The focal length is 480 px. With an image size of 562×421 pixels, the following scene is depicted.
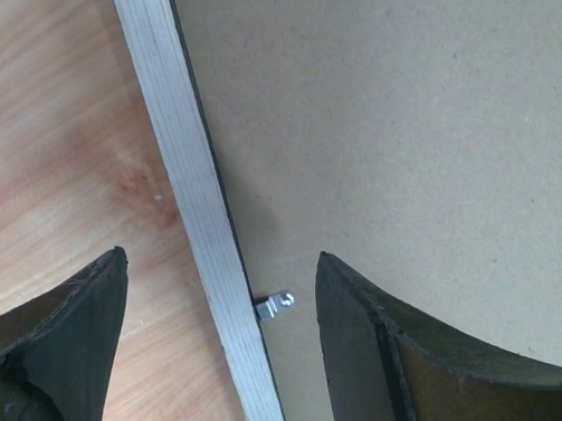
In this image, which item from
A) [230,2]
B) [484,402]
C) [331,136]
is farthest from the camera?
[331,136]

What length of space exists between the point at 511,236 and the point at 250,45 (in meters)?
0.123

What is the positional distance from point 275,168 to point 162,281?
0.065 meters

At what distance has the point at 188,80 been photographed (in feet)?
0.478

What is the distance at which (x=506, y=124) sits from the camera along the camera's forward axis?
0.572 ft

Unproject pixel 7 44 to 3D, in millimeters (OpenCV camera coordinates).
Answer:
(-87, -53, 144)

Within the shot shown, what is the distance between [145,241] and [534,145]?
14.4 cm

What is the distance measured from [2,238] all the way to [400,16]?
0.158 m

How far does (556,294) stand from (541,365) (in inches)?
6.20

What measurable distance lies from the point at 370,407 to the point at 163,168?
10.8cm

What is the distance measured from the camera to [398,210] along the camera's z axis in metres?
0.181

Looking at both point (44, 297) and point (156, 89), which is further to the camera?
point (156, 89)

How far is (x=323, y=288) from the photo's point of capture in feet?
0.452

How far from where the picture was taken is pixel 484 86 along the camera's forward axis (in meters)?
0.167

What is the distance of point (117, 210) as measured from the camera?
172 mm

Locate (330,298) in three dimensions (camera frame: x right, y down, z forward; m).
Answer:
(0.012, 0.023, 0.129)

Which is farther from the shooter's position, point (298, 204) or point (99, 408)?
point (298, 204)

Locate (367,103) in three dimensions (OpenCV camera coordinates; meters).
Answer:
(0.028, -0.035, 0.163)

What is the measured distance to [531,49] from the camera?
164 millimetres

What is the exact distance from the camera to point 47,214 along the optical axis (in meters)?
0.168

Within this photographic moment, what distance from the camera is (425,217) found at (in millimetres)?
184

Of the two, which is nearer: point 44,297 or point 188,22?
point 44,297

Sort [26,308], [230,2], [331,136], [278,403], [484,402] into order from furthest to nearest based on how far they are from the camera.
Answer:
[278,403]
[331,136]
[230,2]
[26,308]
[484,402]
